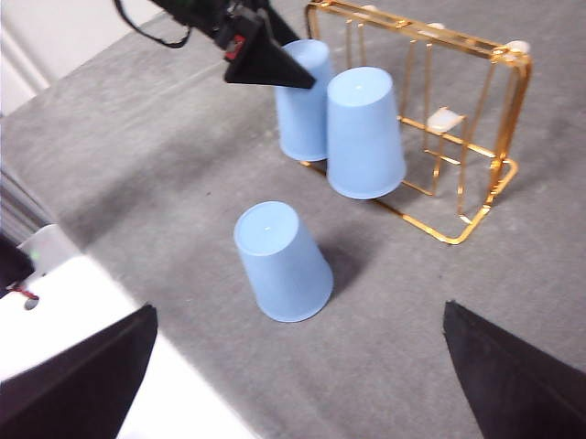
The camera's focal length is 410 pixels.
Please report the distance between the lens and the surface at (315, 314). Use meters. Estimated at 0.407 meters.
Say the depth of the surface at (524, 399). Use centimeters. Roughly 8.5 centimeters from the viewpoint.
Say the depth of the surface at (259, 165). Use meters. Approximately 0.546 meters.
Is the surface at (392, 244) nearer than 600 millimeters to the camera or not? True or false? true
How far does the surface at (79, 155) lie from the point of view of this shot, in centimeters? 64.1 centimeters or so.
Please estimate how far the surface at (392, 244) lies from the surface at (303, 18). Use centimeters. About 49.4 centimeters, straight-line.
